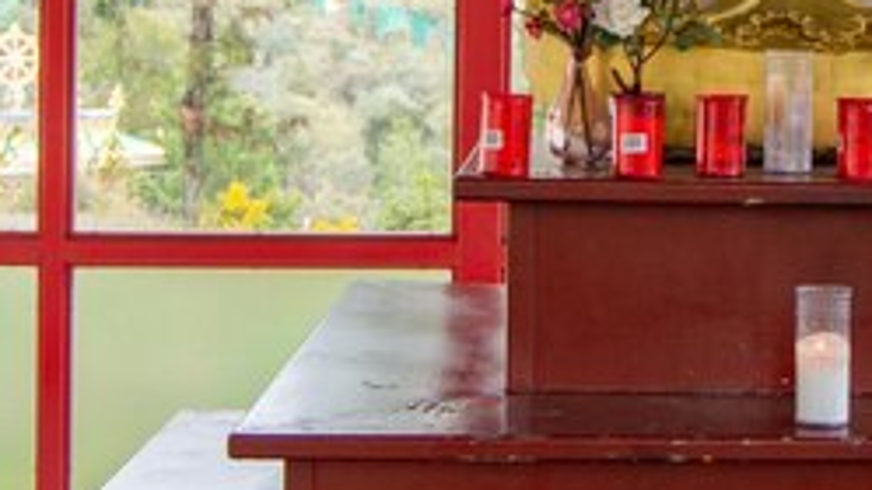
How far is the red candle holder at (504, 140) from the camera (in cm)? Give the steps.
Edges: (506, 91), (502, 177)
Physical size ≈ 12.6 cm
Size in pixels = √((506 - 502)² + (177 - 91)²) = 86 px
Focal length ≈ 2120 px
Distance from the camera = focal length × physical size / size in pixels = 2120 × 12.6 / 86 = 310.6 cm
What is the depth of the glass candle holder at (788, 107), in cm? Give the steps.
Edges: (788, 51), (788, 176)
Physical size ≈ 18.4 cm
Size in pixels = 176 - 51 = 125 px
Distance from the camera = focal length × physical size / size in pixels = 2120 × 18.4 / 125 = 312.1 cm
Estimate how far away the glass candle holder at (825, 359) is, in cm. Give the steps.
Edges: (822, 284), (822, 432)
Physical size ≈ 18.7 cm
Size in pixels = 432 - 284 = 148 px
Distance from the camera = focal length × physical size / size in pixels = 2120 × 18.7 / 148 = 267.9 cm
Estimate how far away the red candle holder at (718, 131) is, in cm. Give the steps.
Edges: (721, 93), (721, 179)
Physical size ≈ 12.1 cm
Size in pixels = 179 - 93 = 86 px
Distance from the camera = focal length × physical size / size in pixels = 2120 × 12.1 / 86 = 298.3 cm
